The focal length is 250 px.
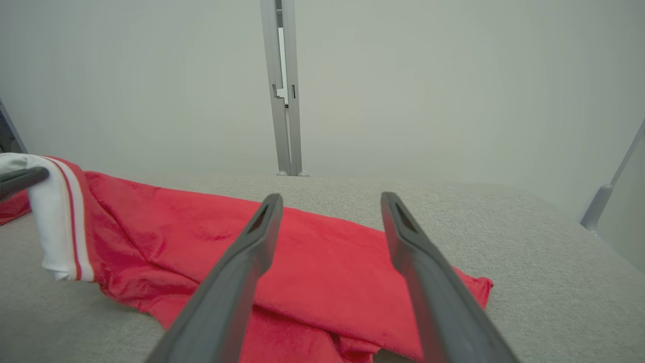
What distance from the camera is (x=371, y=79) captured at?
661mm

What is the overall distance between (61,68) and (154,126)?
0.330 m

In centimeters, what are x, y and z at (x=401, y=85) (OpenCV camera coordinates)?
(21.3, -25.1, 66.0)

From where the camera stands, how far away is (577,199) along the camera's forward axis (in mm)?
748

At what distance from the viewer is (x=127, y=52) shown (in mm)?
692

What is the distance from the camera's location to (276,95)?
0.706 m

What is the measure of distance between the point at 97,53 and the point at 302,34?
0.613 metres

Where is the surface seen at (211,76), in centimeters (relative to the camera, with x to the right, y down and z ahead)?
(-31.1, -29.3, 70.0)

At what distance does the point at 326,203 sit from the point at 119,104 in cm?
80.0

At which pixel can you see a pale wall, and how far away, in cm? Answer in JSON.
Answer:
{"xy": [453, 75], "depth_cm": 63.5}

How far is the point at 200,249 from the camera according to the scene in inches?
10.11

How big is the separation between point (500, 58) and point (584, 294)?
1.921ft

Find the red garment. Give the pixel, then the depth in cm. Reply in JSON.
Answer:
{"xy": [312, 256], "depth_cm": 26.0}

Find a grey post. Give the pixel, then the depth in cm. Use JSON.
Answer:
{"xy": [284, 100], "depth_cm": 71.1}

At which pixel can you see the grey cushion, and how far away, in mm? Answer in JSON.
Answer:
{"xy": [529, 262], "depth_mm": 279}

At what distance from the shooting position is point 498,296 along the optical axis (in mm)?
238

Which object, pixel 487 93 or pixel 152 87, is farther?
pixel 152 87

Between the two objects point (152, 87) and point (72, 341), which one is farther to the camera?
point (152, 87)

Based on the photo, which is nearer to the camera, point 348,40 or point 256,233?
point 256,233

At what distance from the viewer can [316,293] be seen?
0.689ft

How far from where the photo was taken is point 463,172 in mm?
751
